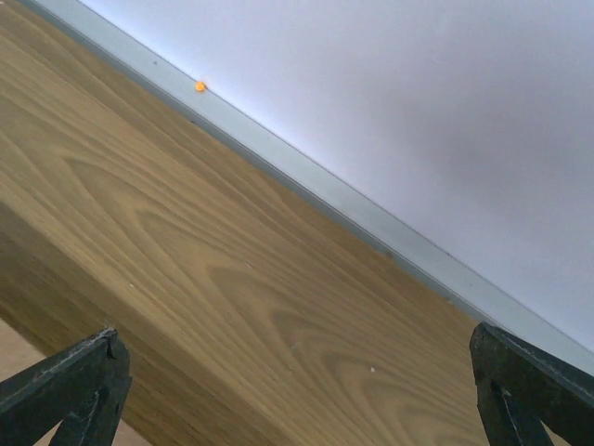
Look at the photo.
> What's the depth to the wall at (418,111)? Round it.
18 cm.
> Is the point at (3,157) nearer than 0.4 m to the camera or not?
Yes.
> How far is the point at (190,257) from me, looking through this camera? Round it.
17 cm.
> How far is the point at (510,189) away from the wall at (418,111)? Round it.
6 cm.
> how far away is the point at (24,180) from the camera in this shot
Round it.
17 cm.
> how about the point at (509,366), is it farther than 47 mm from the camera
Yes.
